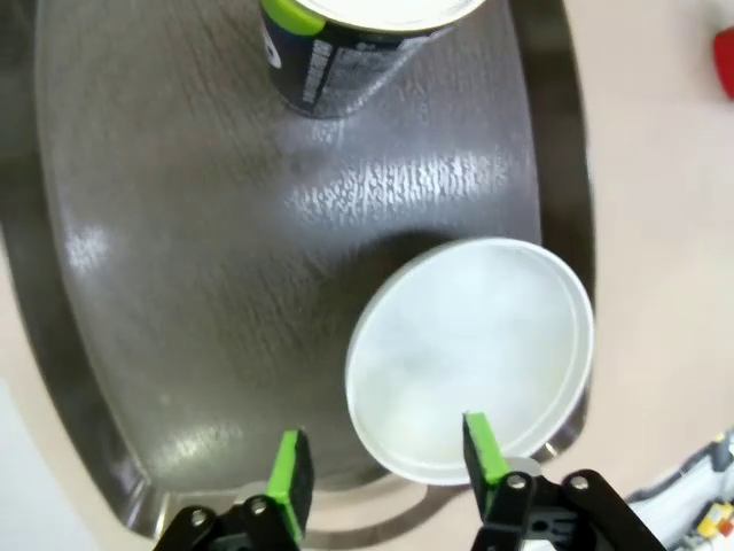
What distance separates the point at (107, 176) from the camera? 0.157 meters
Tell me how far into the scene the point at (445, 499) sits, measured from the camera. 0.260 meters
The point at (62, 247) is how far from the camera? 0.164 meters
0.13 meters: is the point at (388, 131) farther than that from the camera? yep
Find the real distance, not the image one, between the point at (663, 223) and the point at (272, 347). 0.296 meters
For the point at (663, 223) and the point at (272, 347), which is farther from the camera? the point at (663, 223)
